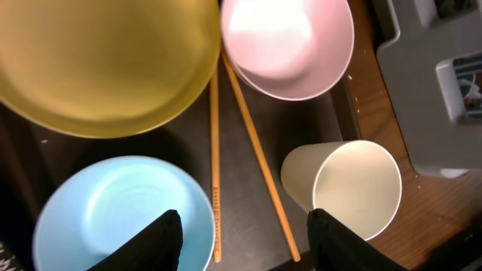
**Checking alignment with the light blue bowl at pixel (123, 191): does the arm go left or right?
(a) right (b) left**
(b)

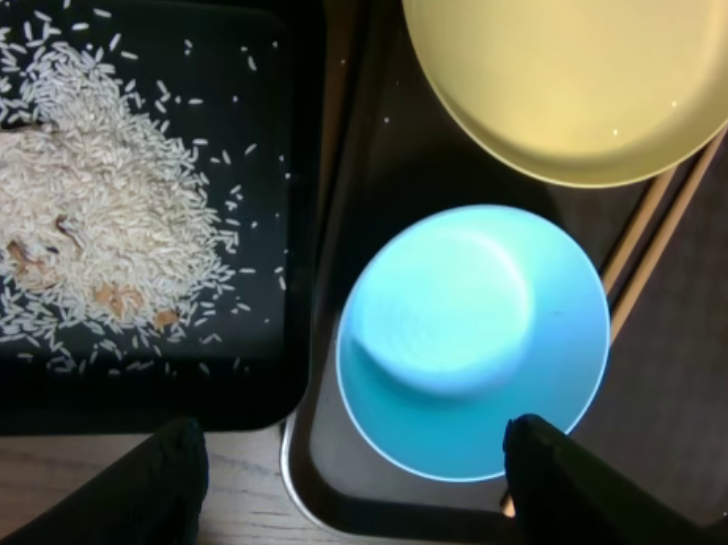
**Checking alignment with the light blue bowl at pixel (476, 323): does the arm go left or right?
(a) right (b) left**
(a)

